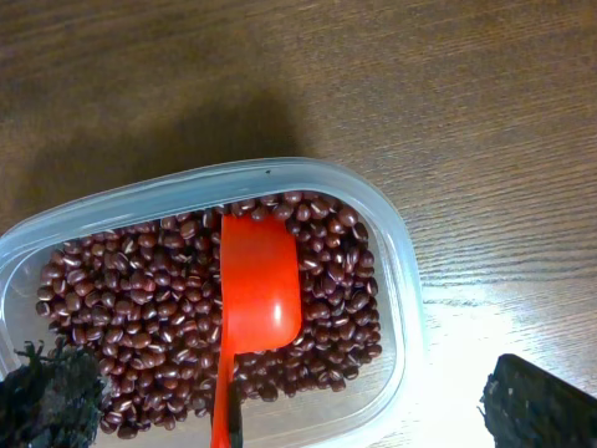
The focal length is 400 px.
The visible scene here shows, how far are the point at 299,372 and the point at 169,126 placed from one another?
0.428 feet

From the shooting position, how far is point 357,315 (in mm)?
165

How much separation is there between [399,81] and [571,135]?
9.4cm

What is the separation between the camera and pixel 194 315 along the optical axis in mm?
170

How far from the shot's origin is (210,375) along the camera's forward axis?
17.3 cm

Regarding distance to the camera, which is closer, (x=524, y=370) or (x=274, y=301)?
(x=524, y=370)

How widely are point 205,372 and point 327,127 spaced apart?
12.7 cm

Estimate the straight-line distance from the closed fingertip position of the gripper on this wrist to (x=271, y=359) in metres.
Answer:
0.09

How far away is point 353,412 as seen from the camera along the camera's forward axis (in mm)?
165

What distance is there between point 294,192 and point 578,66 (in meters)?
0.16

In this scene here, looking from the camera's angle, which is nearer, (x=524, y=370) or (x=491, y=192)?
(x=524, y=370)

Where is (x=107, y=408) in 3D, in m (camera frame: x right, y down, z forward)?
(-0.082, 0.080, 0.173)

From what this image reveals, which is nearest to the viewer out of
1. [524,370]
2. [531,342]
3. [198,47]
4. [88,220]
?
[524,370]

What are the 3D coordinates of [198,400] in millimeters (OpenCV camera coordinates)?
(-43, 76, 175)

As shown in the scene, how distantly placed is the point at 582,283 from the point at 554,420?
19.1cm

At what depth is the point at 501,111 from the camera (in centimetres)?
20.0

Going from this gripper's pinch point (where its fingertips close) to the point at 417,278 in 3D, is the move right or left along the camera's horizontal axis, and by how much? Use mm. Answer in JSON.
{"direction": "right", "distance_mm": 42}

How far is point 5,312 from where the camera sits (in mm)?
147

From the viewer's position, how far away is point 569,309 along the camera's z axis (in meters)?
0.23

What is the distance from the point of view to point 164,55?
0.619ft

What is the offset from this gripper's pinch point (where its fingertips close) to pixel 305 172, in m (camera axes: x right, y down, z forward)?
(0.002, -0.051, 0.037)

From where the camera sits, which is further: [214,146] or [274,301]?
[214,146]

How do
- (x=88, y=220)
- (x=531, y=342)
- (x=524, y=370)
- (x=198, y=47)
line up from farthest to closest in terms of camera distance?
(x=531, y=342), (x=198, y=47), (x=88, y=220), (x=524, y=370)

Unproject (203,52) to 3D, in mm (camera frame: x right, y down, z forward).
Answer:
(-45, -80, 189)

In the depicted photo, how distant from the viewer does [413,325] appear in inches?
5.70

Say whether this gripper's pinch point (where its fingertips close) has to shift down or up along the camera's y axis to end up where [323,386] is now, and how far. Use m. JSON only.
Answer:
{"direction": "down", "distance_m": 0.036}

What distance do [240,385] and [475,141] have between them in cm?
16.4
